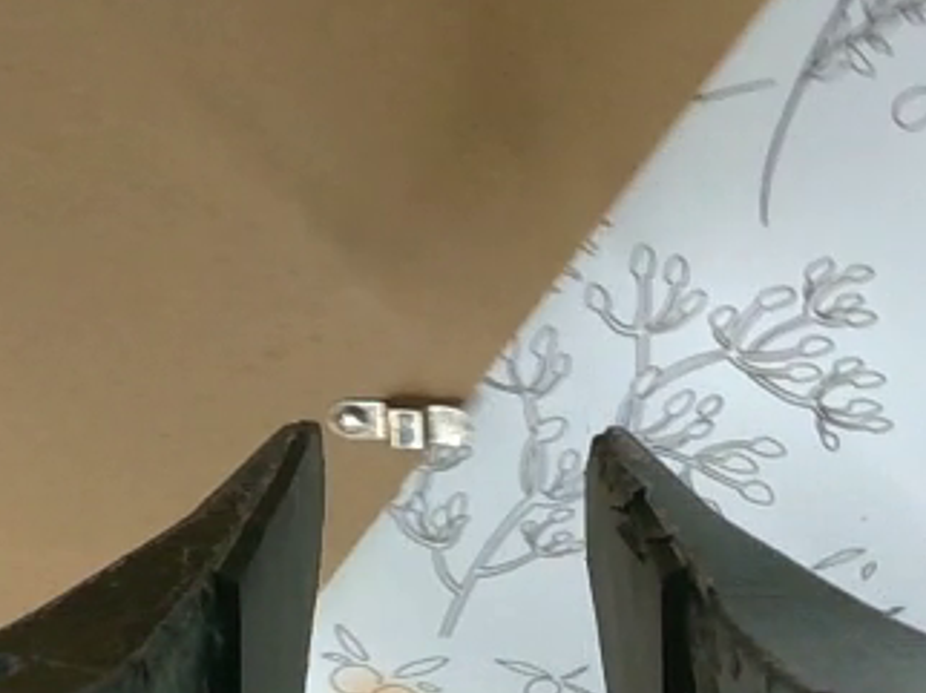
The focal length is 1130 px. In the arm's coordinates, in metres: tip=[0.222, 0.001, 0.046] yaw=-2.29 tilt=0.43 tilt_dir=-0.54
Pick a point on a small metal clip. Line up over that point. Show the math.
Small metal clip: at (404, 427)
Spot straight below the gripper: (469, 334)
Gap right in the image ≈ -0.012 m
Gap up in the image ≈ -0.017 m
Image right, in the arm's axes = (cos(yaw), sin(yaw)) = (cos(-2.29), sin(-2.29)) = (-0.659, -0.752)
Image up, in the arm's axes = (-sin(yaw), cos(yaw)) = (0.752, -0.659)
Move = gap right × image right + gap up × image up = -0.012 × (-0.659, -0.752) + (-0.017) × (0.752, -0.659) = (-0.005, 0.020) m
Goal = tip + move = (0.222, 0.001) + (-0.005, 0.020) = (0.217, 0.021) m
Distance to move = √((-0.005)² + 0.020²) = 0.021 m
Already lined up (within 0.02 m)? 0.021 ≥ 0.02, so no
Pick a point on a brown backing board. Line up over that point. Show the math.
Brown backing board: at (110, 47)
Spot straight below the gripper: (469, 334)
Gap right in the image ≈ -0.051 m
Gap up in the image ≈ 0.047 m
Image right, in the arm's axes = (cos(yaw), sin(yaw)) = (cos(-2.29), sin(-2.29)) = (-0.659, -0.752)
Image up, in the arm's axes = (-sin(yaw), cos(yaw)) = (0.752, -0.659)
Move = gap right × image right + gap up × image up = -0.051 × (-0.659, -0.752) + 0.047 × (0.752, -0.659) = (0.069, 0.007) m
Goal = tip + move = (0.222, 0.001) + (0.069, 0.007) = (0.291, 0.008) m
Distance to move = √(0.069² + 0.007²) = 0.069 m
Already lined up (within 0.02 m)? 0.069 ≥ 0.02, so no
